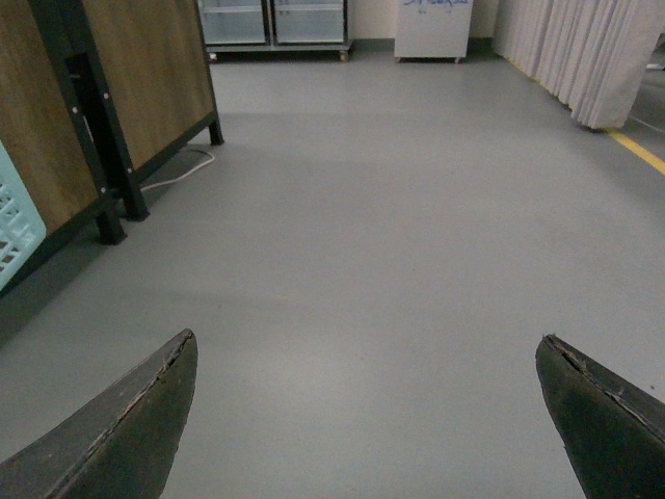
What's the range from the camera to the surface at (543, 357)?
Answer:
About 9.6 cm.
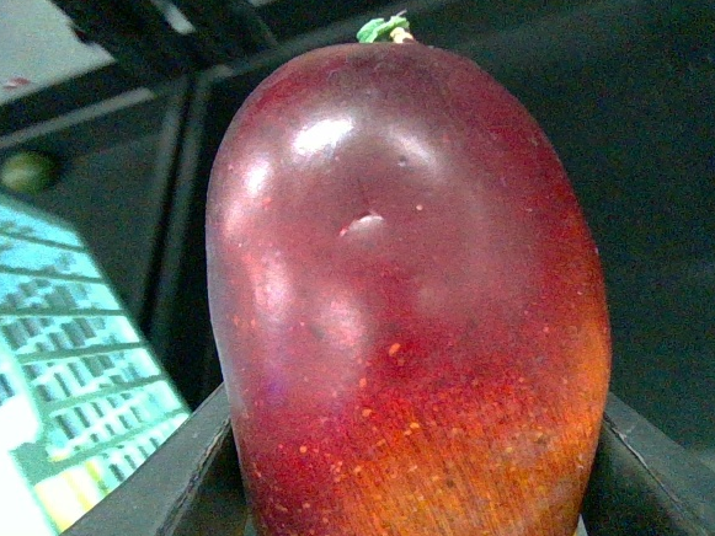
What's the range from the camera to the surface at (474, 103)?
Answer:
About 7.1 cm.
